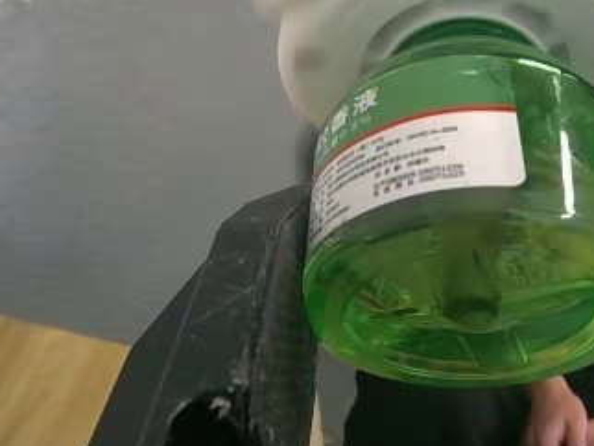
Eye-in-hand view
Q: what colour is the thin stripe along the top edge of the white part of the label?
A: red
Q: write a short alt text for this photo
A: a see-through bottle with a printed label, seen close up from below next to a dark gripper finger.
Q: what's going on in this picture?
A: a wrist or gripper camera looks up at a clear-walled container of liquid beside a worn black finger, with a plain grey surface and part of a person's hand in the background.
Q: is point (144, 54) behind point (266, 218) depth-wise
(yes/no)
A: Yes.
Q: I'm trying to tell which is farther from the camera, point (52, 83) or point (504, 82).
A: Point (52, 83).
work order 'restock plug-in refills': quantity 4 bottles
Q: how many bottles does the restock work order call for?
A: 4 bottles
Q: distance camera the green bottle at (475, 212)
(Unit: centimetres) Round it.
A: About 7 cm.
